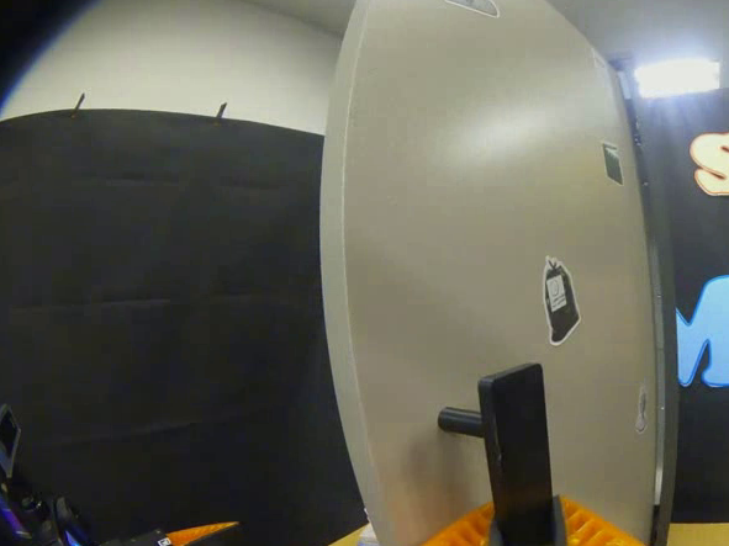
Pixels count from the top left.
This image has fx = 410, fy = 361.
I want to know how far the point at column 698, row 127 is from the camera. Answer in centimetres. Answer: Approximately 68.7 cm.
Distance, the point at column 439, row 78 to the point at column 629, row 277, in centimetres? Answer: Approximately 25.2 cm.
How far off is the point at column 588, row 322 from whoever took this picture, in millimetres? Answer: Approximately 220 mm.
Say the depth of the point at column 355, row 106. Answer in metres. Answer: Approximately 0.131 m.
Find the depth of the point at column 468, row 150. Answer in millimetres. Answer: Approximately 167 mm.
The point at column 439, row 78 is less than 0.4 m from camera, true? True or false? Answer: True.
